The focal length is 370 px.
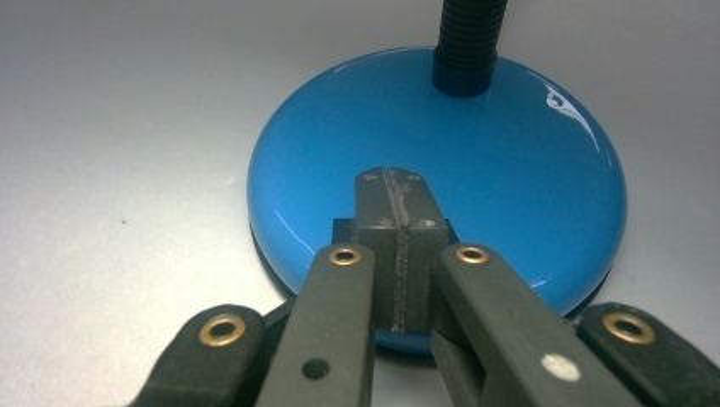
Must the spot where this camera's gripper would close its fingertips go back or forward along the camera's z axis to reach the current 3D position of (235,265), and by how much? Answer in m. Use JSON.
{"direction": "forward", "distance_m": 0.025}

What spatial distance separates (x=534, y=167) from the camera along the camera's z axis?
127 millimetres

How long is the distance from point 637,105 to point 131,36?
0.295 m

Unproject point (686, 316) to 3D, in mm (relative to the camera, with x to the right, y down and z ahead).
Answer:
(106, 37, 119)

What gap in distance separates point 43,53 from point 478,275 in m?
0.294

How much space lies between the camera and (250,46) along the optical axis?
0.731ft

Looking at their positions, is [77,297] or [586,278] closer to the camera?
[586,278]

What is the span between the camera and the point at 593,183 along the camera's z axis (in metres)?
0.122

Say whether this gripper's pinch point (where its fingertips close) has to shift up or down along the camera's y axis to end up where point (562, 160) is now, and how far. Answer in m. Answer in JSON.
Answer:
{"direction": "up", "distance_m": 0.022}

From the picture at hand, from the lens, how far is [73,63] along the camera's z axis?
22.3 cm

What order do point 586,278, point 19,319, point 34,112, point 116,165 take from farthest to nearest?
point 34,112, point 116,165, point 19,319, point 586,278

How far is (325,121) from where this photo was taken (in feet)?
0.472

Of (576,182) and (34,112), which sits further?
(34,112)

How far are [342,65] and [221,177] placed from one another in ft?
0.239

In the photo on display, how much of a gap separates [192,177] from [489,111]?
0.129 m

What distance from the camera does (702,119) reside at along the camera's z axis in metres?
0.170

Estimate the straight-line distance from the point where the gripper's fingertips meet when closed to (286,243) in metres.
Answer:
0.033

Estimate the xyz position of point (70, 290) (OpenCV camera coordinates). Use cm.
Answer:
(-10.6, 3.2, 13.5)

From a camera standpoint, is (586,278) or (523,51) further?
(523,51)

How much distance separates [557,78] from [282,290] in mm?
172

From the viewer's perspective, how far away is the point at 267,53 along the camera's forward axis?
21.8 centimetres

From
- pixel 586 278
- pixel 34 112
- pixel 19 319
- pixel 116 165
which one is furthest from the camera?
pixel 34 112

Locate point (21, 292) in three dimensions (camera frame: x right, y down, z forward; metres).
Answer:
(-0.125, 0.033, 0.135)

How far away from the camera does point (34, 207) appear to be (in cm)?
15.8

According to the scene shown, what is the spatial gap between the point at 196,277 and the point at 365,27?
0.579 feet

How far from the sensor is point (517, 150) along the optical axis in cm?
13.1

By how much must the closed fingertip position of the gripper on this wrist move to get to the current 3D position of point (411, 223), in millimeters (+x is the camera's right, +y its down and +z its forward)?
(3, -2, -31)
